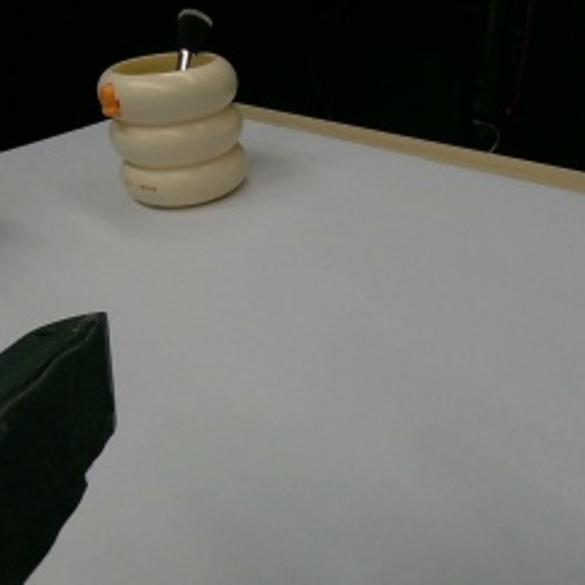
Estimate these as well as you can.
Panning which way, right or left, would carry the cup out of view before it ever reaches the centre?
Right.

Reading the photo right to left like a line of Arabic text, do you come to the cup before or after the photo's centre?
After.

